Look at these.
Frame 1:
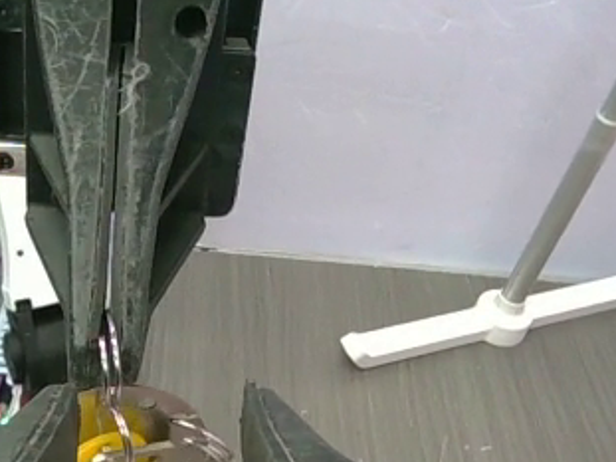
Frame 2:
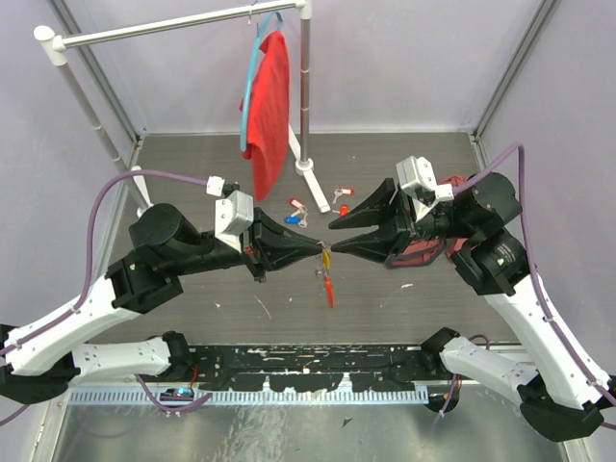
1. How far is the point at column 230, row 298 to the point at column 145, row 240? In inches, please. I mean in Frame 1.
26.4
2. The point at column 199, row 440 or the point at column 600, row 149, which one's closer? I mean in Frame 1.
point at column 199, row 440
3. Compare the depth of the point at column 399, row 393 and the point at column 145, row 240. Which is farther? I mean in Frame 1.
point at column 399, row 393
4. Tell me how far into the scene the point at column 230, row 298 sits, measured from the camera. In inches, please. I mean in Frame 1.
32.6
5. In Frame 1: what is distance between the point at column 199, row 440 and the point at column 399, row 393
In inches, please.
24.3
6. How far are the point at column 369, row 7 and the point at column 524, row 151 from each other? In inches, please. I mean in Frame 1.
9.6
